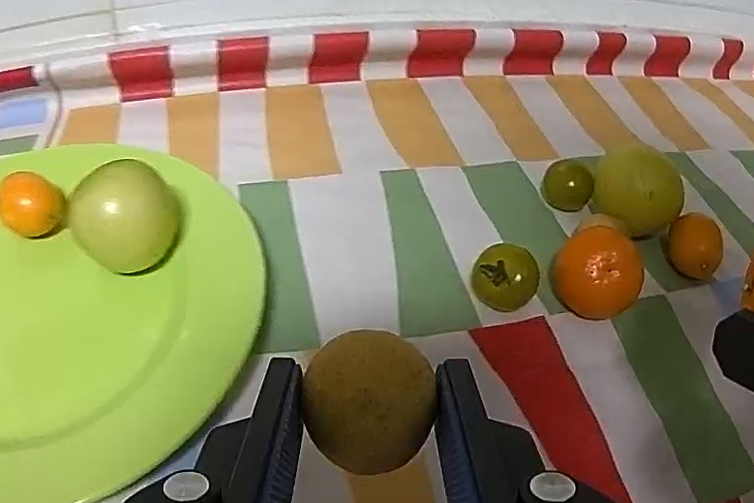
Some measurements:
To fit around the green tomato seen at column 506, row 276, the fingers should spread 2.9 centimeters.
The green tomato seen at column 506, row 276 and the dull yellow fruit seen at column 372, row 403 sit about 15.2 centimeters from each other.
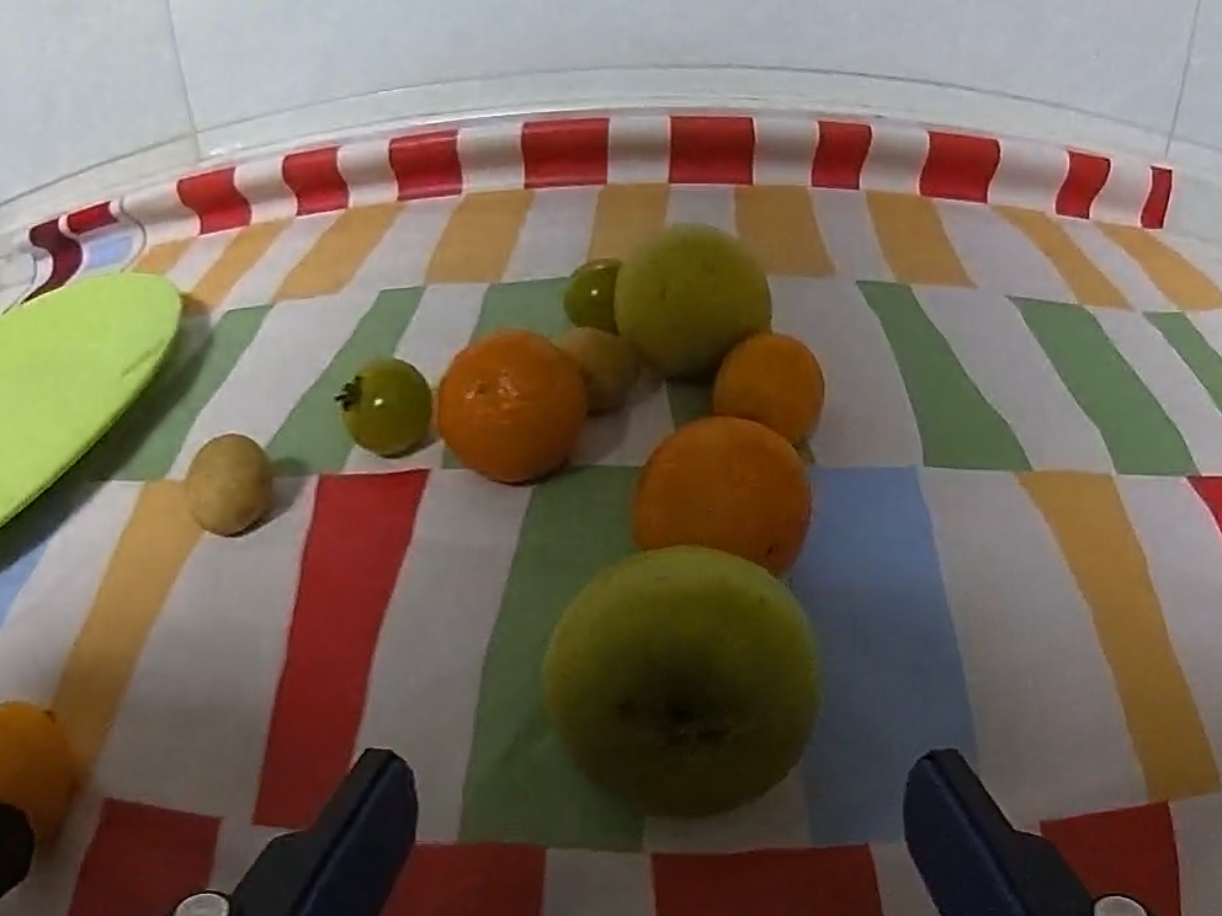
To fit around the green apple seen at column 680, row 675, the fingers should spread 4.6 centimeters.
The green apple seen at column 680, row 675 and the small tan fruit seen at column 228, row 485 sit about 14.4 centimeters from each other.
